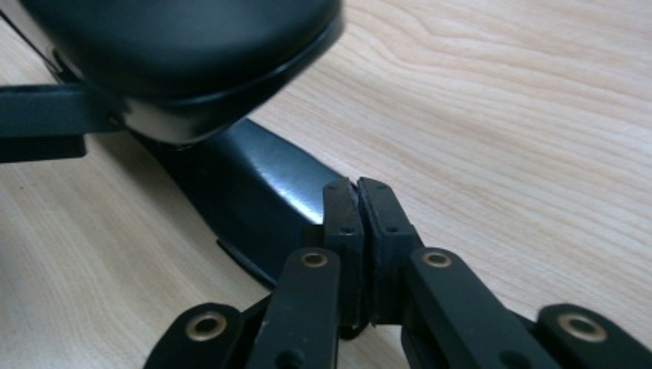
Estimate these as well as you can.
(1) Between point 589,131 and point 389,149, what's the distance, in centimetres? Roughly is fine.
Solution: Best guess: 8 cm.
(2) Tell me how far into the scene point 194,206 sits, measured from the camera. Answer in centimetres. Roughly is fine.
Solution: 14 cm.
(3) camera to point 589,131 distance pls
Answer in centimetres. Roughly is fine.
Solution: Maybe 14 cm.
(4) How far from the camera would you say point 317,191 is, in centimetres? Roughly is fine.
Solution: The camera is 12 cm from point 317,191.
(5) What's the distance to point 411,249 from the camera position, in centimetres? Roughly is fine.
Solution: Estimated at 6 cm.
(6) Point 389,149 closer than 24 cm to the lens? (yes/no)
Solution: yes
